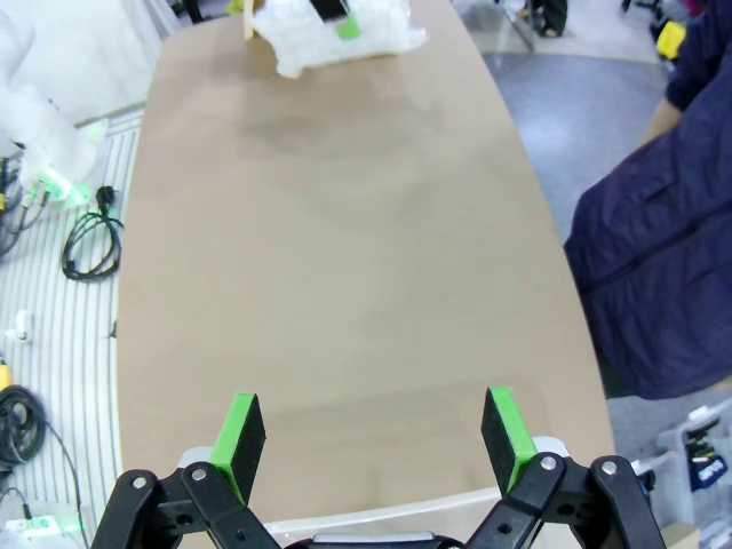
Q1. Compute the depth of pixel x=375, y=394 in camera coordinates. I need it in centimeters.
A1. approximately 44.8 cm

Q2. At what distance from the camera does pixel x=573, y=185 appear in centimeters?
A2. approximately 158.4 cm

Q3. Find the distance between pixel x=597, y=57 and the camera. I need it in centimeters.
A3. approximately 192.6 cm

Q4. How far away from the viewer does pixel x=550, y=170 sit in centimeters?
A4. approximately 160.8 cm

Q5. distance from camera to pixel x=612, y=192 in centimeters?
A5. approximately 52.5 cm

